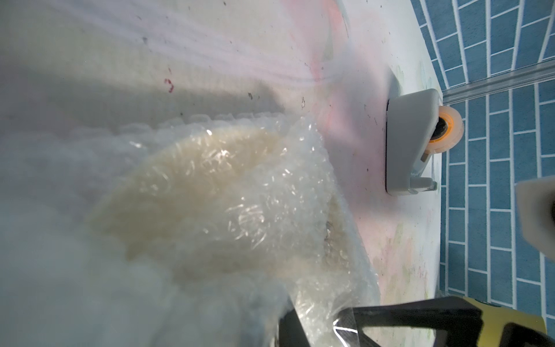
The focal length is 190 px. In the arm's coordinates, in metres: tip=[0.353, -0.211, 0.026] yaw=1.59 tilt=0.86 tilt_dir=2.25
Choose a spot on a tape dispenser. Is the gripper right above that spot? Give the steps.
Tape dispenser: pixel (408, 144)
Going straight down, the gripper lands at: (253, 278)
Error right in the picture ≈ 0.204 m
Error up in the picture ≈ 0.092 m
Picture right, in the arm's axes = (cos(yaw), sin(yaw)) = (cos(1.59), sin(1.59)) = (-0.019, 1.000)
Picture up, in the arm's axes = (-sin(yaw), cos(yaw)) = (-1.000, -0.019)
Move = error right · picture right + error up · picture up = 0.204 · (-0.019, 1.000) + 0.092 · (-1.000, -0.019) = (-0.096, 0.202) m
New position = tip + move = (0.353, -0.211) + (-0.096, 0.202) = (0.257, -0.009) m
Length of the move = √((-0.096)² + 0.202²) = 0.224 m
Lined up (within 0.02 m)? 0.224 ≥ 0.02, so no
